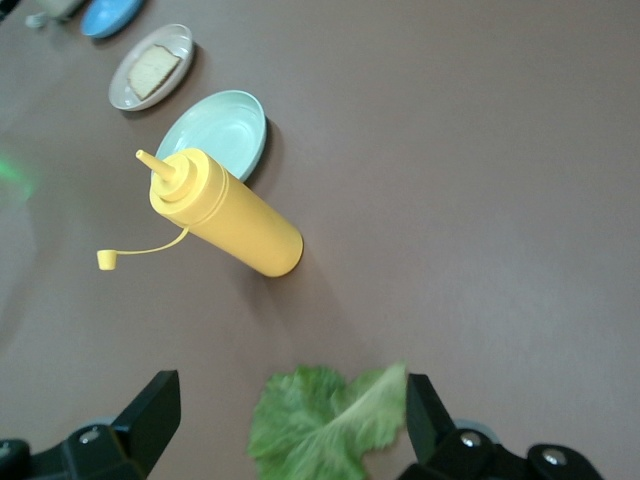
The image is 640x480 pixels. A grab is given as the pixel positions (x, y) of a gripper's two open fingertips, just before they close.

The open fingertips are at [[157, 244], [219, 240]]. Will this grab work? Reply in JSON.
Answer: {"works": false, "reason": "misses"}

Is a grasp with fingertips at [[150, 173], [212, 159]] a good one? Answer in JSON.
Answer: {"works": true}

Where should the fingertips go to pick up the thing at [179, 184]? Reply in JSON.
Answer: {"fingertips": [[160, 219], [173, 143]]}

